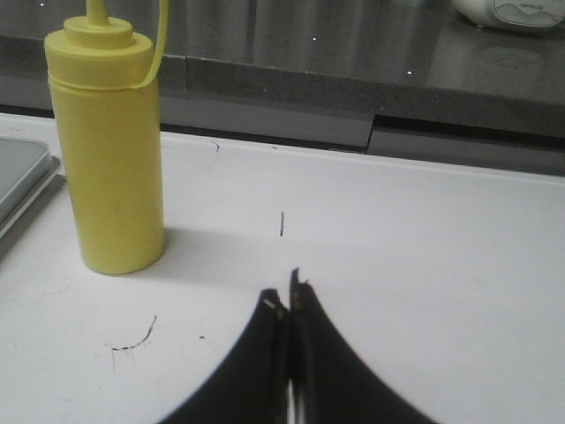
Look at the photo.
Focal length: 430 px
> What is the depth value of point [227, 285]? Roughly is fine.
Estimated at 0.33 m.
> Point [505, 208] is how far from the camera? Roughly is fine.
Point [505, 208] sits about 0.47 m away.
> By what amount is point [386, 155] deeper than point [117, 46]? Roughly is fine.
0.30 m.
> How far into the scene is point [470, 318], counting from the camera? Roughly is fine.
Its depth is about 0.33 m.
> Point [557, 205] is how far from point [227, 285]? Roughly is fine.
The distance is about 0.39 m.
